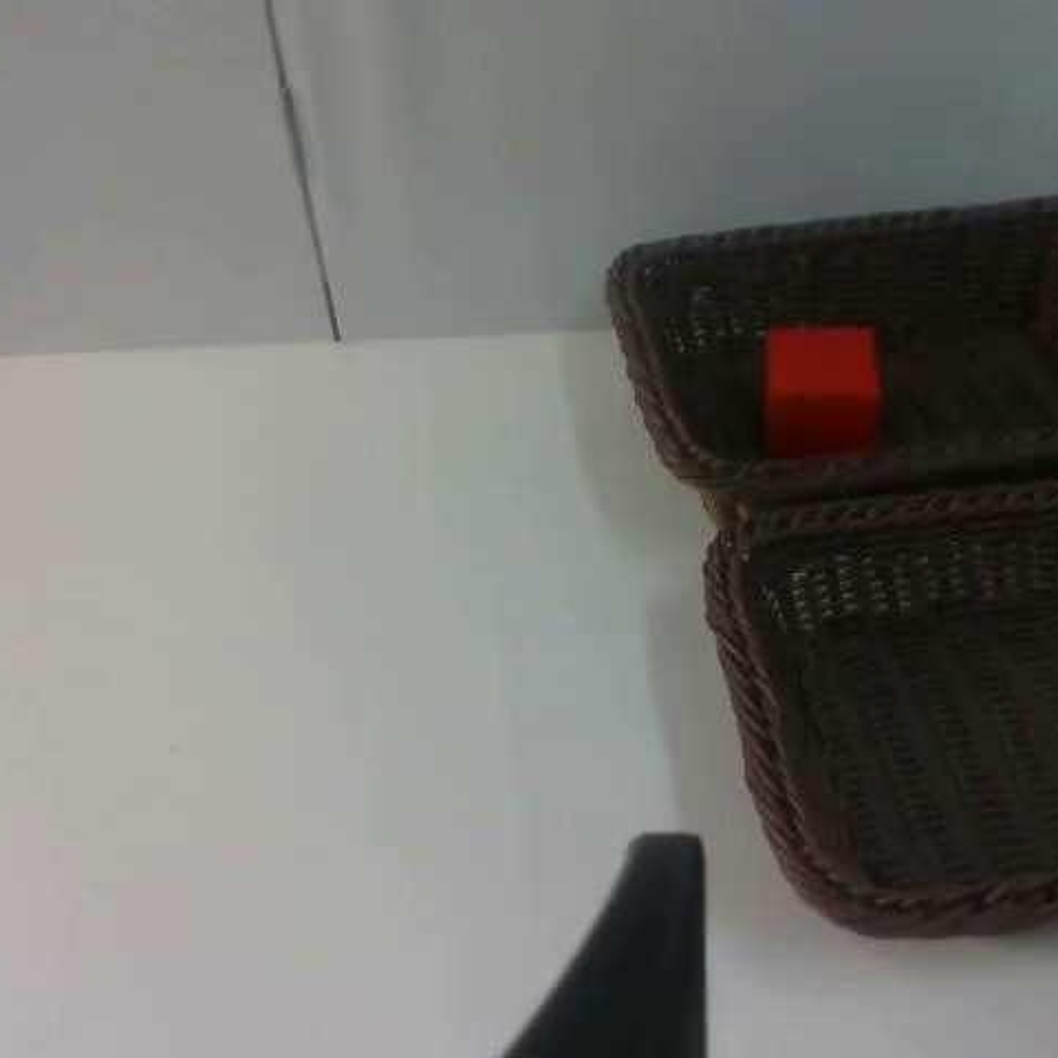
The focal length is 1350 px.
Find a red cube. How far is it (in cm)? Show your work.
Position in the image: (821, 369)
Edge pixels: (768, 392), (878, 392)
Span in the image = 878 - 768 = 110 px
Actual span: about 4.9 cm
Depth = focal length * actual span / span in the image = 1350 * 4.9 / 110 = 60.1 cm
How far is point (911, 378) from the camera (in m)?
0.700
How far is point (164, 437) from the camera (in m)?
0.678
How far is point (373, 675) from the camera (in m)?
0.567
